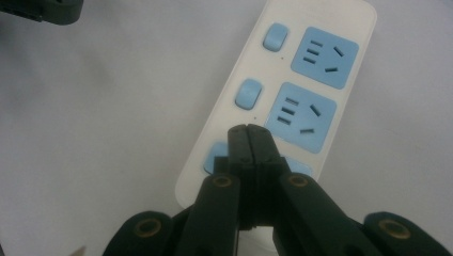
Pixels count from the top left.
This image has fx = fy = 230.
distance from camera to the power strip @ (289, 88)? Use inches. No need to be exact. 5 inches
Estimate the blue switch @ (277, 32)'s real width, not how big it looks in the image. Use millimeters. 11 millimeters
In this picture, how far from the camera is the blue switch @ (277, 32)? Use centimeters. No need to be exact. 14 centimeters
